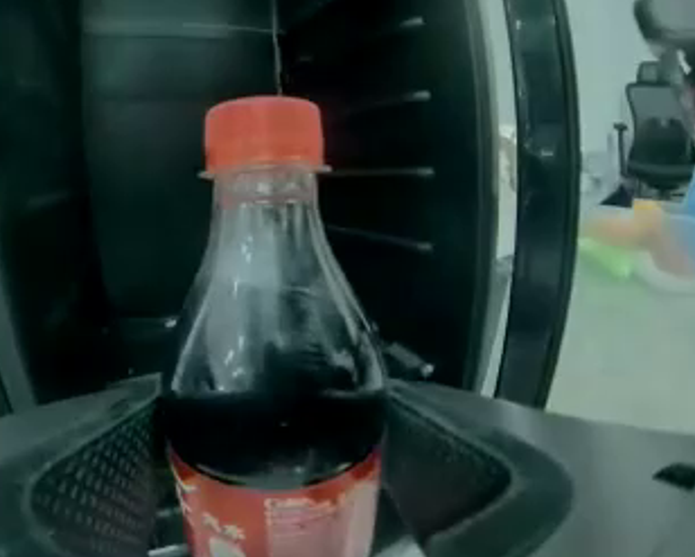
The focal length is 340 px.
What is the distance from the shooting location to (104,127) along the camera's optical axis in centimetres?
32.3

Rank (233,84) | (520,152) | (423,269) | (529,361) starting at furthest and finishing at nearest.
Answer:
(233,84), (423,269), (529,361), (520,152)

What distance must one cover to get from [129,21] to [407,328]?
0.51 meters

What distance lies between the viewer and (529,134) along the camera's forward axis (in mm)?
240

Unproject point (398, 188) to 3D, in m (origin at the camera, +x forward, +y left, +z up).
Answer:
(0.340, -0.053, 0.090)

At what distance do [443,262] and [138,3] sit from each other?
0.49 metres

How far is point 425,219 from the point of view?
1.073 feet

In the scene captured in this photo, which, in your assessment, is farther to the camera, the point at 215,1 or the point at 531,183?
the point at 215,1

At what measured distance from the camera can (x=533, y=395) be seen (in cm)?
29.4

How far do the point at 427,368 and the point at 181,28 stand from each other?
0.52 m

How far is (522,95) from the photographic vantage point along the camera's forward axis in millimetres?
233

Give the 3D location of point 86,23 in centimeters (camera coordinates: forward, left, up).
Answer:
(26.4, 31.3, 30.9)

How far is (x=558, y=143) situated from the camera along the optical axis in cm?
22.7

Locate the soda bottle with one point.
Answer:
(274, 402)

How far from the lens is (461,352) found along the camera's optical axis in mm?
335

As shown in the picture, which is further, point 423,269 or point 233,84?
point 233,84

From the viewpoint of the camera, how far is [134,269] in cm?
39.9

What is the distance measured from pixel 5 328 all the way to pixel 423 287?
33.2 cm
